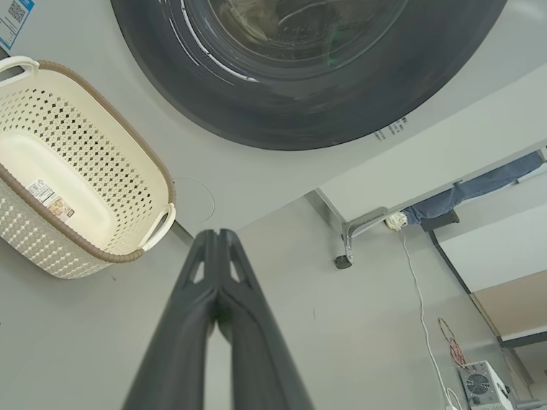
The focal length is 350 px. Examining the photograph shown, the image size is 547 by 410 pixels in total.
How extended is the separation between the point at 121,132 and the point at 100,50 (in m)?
0.135

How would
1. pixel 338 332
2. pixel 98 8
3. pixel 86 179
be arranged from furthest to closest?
1. pixel 338 332
2. pixel 86 179
3. pixel 98 8

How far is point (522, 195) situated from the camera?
3.651m

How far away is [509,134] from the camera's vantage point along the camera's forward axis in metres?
1.246

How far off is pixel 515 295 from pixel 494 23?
184.45 inches

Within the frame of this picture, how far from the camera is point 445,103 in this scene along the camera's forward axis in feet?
1.701

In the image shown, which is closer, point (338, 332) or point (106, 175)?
point (106, 175)

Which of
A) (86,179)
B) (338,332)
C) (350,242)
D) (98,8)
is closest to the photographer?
(98,8)

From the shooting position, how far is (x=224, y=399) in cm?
63.0

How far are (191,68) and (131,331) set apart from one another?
1.397 feet

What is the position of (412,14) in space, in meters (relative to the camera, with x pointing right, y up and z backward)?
(0.170, 0.235, -0.449)

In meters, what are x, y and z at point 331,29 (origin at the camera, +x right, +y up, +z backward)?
(0.080, 0.243, -0.494)

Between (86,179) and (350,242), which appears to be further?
(350,242)

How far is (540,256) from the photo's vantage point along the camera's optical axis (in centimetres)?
390.7

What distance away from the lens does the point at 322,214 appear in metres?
1.579

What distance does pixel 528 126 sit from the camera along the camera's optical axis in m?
1.224

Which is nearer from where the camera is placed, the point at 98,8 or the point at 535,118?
the point at 98,8

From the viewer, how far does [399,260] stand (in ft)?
7.720

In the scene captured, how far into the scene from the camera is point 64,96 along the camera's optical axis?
506 millimetres

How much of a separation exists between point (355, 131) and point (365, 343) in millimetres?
1027

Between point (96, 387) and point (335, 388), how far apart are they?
0.717 meters

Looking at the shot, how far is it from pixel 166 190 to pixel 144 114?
0.142 m

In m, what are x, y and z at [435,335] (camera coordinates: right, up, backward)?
(0.910, -0.747, -2.200)
